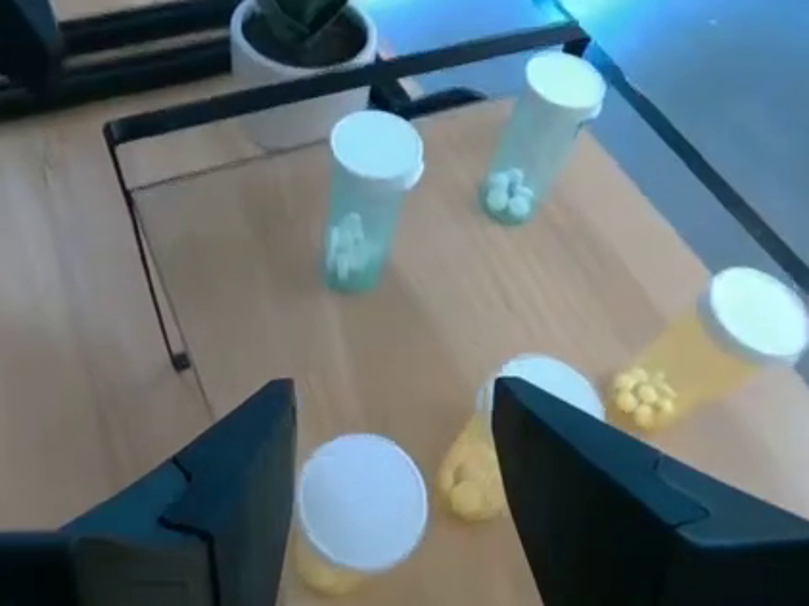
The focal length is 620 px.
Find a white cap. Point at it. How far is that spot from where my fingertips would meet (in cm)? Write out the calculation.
Where the fingertips would meet: at (406, 401), depth ≈ 10.9 cm
White cap: at (361, 495), depth ≈ 12.4 cm
Forward = object depth - fingertip depth = 12.4 - 10.9 = 1.5 cm
Right of the fingertips ≈ -0.7 cm
Down from the fingertips ≈ 2.1 cm
Distance = sqrt(forward^2 + right^2 + down^2) = sqrt(1.5^2 + (-0.7)^2 + 2.1^2) = 2.7 cm
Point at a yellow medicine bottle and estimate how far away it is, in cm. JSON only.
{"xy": [744, 332], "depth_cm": 15.4}
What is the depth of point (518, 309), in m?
0.222
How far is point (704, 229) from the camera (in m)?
1.604
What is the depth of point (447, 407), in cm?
20.0
